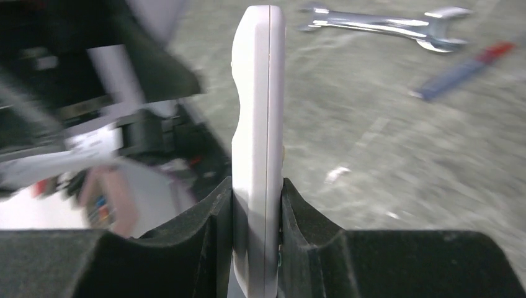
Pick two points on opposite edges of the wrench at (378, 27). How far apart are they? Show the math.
Physical size ≈ 18.5 cm
Opposite edges: (303, 25), (446, 29)
Size in the image = sqrt((446 - 303)^2 + (29 - 25)^2) = 143 px
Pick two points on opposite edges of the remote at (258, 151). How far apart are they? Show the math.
Physical size ≈ 2.1 cm
Opposite edges: (232, 151), (282, 151)
Size in the image = 282 - 232 = 50 px
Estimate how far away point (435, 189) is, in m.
0.291
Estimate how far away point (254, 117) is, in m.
0.104
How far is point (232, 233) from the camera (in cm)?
11.9
